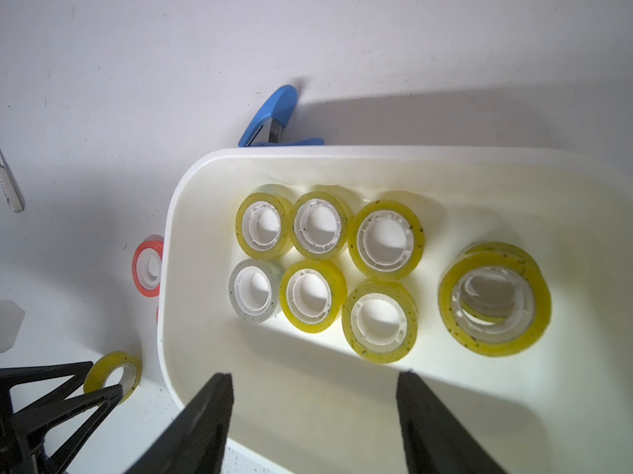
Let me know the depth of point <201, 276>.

About 208 millimetres from the camera.

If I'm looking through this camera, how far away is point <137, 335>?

Approximately 285 millimetres.

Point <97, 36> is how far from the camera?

The camera is 313 millimetres from point <97, 36>.

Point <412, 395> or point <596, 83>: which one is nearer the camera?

Point <412, 395>.

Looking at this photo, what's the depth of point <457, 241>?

The depth is 173 millimetres.

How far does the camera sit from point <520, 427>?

Its depth is about 159 millimetres.

